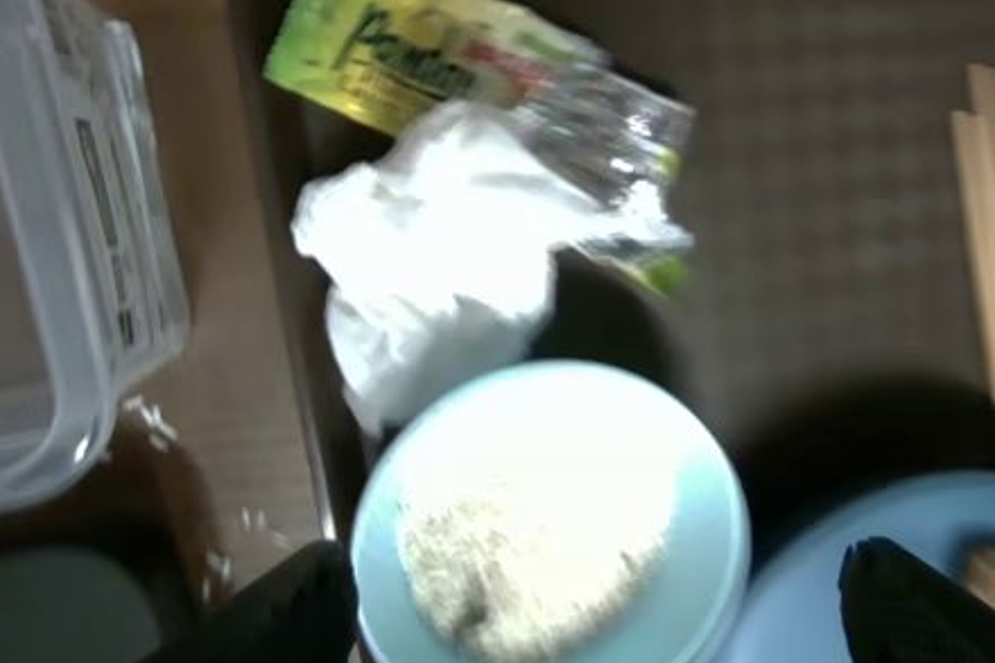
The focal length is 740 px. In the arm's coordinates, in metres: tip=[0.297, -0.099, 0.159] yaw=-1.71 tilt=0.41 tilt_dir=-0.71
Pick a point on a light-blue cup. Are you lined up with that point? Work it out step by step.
Light-blue cup: pixel (580, 408)
Going straight down, the gripper lands at: (501, 388)
Gap right in the picture ~ 0.025 m
Gap up in the picture ~ -0.010 m
Picture right, in the arm's axes = (cos(yaw), sin(yaw)) = (cos(-1.71), sin(-1.71)) = (-0.139, -0.990)
Picture up, in the arm's axes = (-sin(yaw), cos(yaw)) = (0.990, -0.139)
Move = gap right * picture right + gap up * picture up = 0.025 * (-0.139, -0.990) + (-0.010) * (0.990, -0.139) = (-0.013, -0.023) m
New position = tip + move = (0.297, -0.099) + (-0.013, -0.023) = (0.284, -0.122) m
Length of the move = sqrt((-0.013)**2 + (-0.023)**2) = 0.026 m
Lined up (within 0.02 m)? 0.026 >= 0.02, so no
